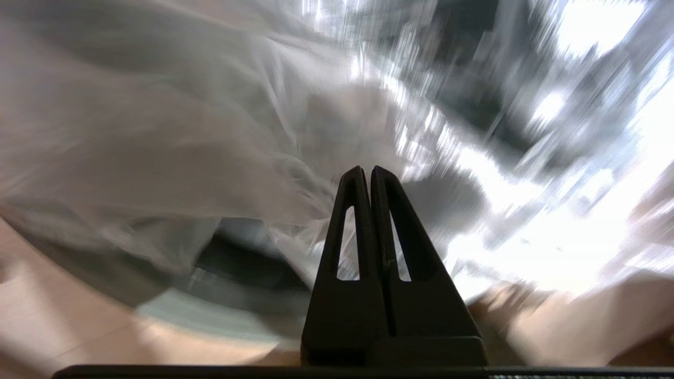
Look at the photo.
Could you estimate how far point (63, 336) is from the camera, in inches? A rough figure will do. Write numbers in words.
Twenty inches
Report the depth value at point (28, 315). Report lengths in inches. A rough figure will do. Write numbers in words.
Nineteen inches
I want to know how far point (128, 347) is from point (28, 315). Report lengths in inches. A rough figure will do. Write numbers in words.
Six inches
